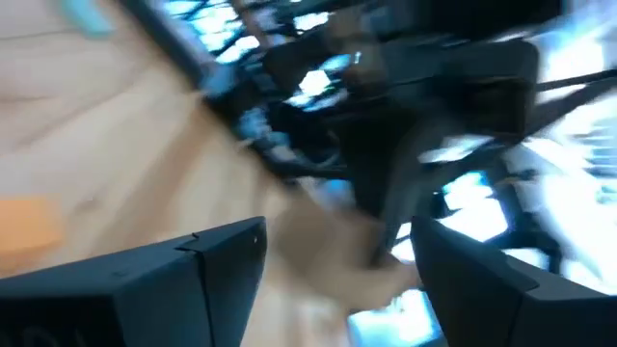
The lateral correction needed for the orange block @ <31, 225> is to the left.
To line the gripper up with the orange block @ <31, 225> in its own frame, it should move 15.5 cm to the left and 2.3 cm down.
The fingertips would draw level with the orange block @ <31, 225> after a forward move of 4.4 cm.
